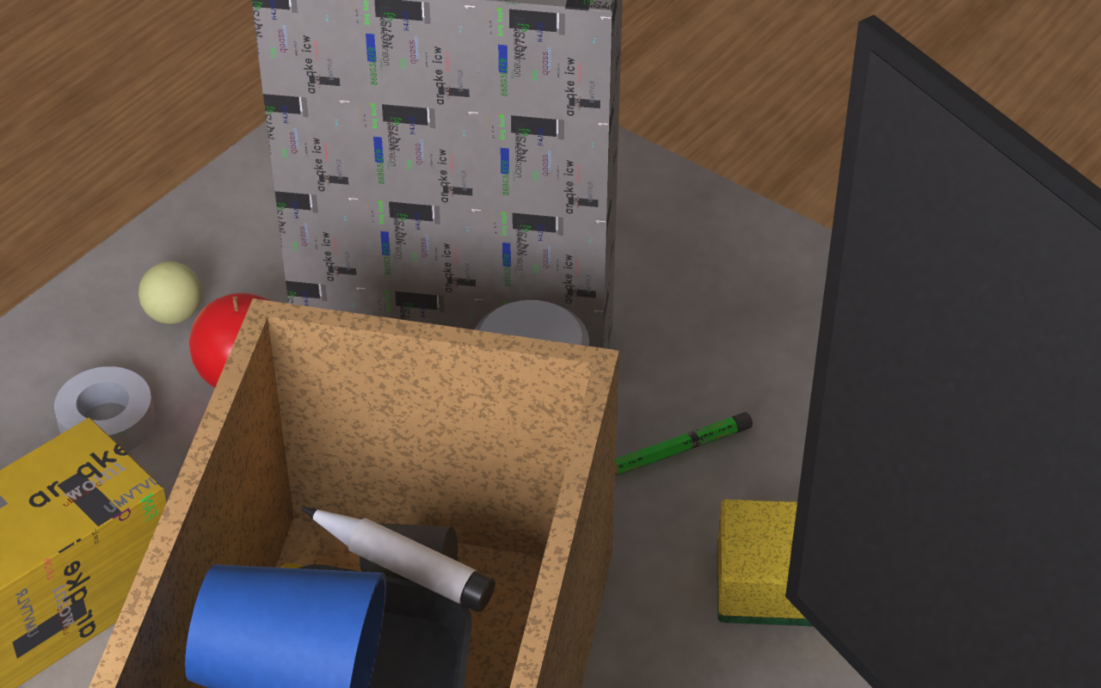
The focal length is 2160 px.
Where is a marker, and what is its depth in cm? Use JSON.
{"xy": [409, 559], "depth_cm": 108.7}
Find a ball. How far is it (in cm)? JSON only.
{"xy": [169, 292], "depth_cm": 136.1}
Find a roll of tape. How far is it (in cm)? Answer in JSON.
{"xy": [108, 391], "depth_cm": 133.4}
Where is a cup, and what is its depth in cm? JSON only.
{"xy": [285, 628], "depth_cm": 98.7}
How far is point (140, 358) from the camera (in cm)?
136.8
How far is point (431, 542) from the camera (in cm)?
116.8
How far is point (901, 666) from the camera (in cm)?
103.4
